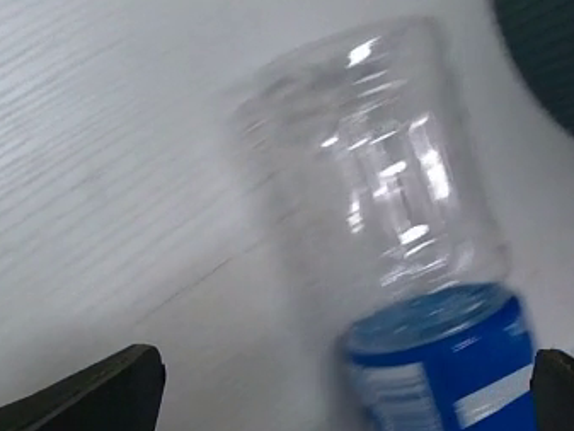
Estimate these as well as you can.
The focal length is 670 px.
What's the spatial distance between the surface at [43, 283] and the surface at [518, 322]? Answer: About 14.9 cm
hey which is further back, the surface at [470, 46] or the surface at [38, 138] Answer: The surface at [470, 46]
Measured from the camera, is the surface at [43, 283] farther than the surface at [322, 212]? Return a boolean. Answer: False
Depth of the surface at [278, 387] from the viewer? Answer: About 23.6 cm
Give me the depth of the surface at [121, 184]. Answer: About 22.4 cm
